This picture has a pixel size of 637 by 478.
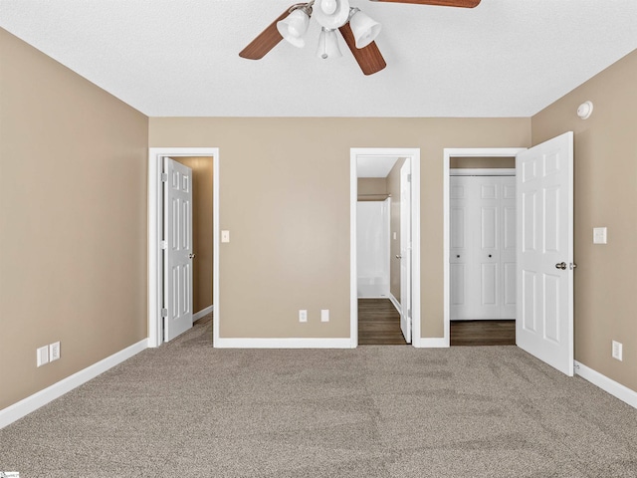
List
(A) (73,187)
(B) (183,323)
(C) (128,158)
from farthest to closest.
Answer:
(B) (183,323) → (C) (128,158) → (A) (73,187)

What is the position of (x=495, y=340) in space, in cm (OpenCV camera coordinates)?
(198, 113, 427)

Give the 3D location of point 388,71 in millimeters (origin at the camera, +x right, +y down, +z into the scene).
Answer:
(531, -1270, 2891)

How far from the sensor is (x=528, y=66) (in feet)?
9.23

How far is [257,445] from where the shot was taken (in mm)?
2084

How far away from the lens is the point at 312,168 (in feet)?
13.1

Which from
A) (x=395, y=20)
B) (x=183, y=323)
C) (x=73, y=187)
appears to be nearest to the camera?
(x=395, y=20)

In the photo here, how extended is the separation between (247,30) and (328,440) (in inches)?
96.4

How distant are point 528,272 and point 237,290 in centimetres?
290

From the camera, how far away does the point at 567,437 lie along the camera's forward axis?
7.04 ft

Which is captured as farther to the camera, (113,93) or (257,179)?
(257,179)

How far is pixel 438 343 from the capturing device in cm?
396

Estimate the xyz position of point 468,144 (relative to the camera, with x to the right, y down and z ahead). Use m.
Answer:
(1.56, -0.98, 3.98)

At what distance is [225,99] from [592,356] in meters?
3.74

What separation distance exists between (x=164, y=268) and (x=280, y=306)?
1.33 meters

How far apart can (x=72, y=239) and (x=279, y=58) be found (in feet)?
6.73

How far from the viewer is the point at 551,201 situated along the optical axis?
3.29 meters

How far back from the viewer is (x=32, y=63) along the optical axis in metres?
2.53

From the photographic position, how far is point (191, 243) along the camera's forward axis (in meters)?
4.91

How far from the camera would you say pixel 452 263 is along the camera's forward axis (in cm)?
529

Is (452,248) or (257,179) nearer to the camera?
(257,179)

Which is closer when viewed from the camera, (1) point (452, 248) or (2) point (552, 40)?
(2) point (552, 40)

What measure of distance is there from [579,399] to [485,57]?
2.48 metres
